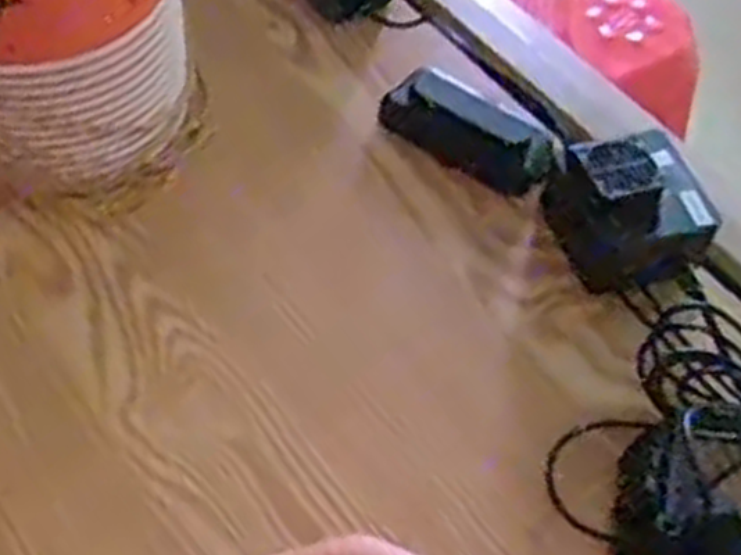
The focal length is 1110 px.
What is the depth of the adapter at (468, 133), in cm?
68.2
